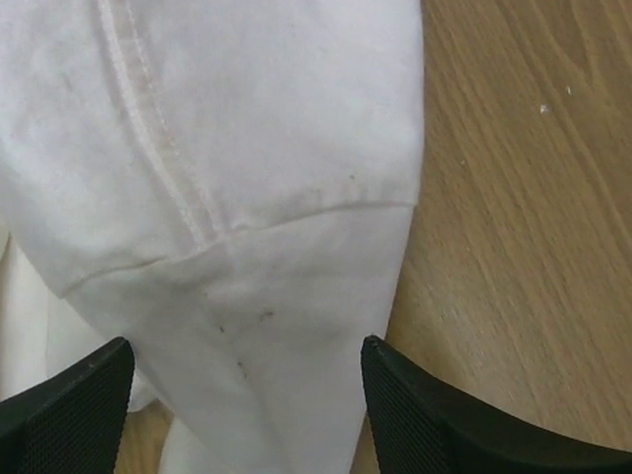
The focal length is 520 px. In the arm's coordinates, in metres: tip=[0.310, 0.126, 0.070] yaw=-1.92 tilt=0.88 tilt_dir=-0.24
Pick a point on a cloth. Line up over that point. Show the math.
Cloth: at (162, 155)
Going straight down, the gripper lands at: (243, 349)
Offset right in the picture ≈ -0.017 m
Offset up in the picture ≈ 0.051 m
Picture right, in the arm's axes = (cos(yaw), sin(yaw)) = (cos(-1.92), sin(-1.92)) = (-0.342, -0.940)
Picture up, in the arm's axes = (-sin(yaw), cos(yaw)) = (0.940, -0.342)
Move = offset right · picture right + offset up · picture up = -0.017 · (-0.342, -0.940) + 0.051 · (0.940, -0.342) = (0.054, -0.001) m
Goal = tip + move = (0.310, 0.126) + (0.054, -0.001) = (0.364, 0.125) m
Distance to move = √(0.054² + (-0.001)²) = 0.054 m
Already lined up (within 0.02 m)? 0.054 ≥ 0.02, so no
